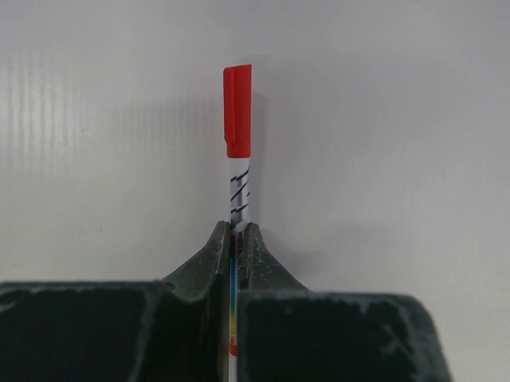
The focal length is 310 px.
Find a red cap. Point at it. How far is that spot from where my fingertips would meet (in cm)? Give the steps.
Where the fingertips would meet: at (256, 232), depth ~ 14.9 cm
Red cap: at (236, 77), depth ~ 13.4 cm
Forward = object depth - fingertip depth = 13.4 - 14.9 = -1.5 cm
Right of the fingertips ~ -0.9 cm
Down from the fingertips ~ -6.9 cm
Total distance = sqrt(forward**2 + right**2 + down**2) = sqrt((-1.5)**2 + (-0.9)**2 + (-6.9)**2) = 7.1 cm
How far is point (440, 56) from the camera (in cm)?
19.0
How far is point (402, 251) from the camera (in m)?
0.184
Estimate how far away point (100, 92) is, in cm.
15.0
